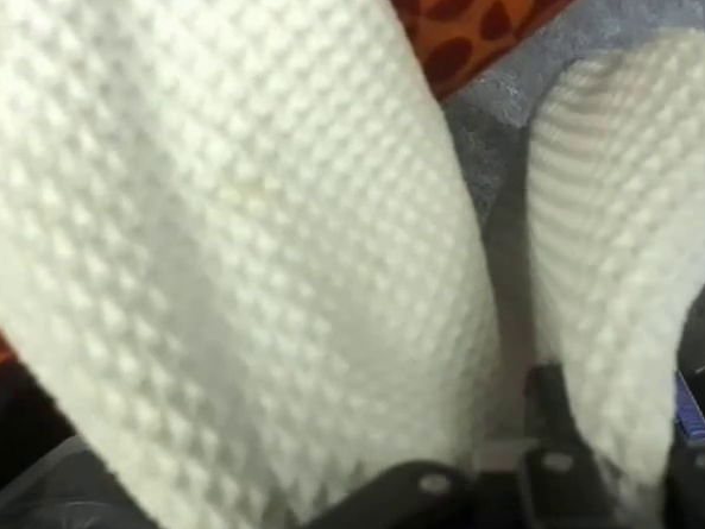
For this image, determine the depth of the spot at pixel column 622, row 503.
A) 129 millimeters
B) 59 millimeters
A

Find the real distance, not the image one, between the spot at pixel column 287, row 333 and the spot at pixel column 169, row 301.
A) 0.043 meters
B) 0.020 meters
B

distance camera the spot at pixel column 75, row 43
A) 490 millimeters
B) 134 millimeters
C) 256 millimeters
B

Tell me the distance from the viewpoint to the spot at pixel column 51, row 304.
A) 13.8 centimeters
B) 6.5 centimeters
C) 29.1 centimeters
A

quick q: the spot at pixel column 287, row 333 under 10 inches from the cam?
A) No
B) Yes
B

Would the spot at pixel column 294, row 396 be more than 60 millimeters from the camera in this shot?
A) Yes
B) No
A

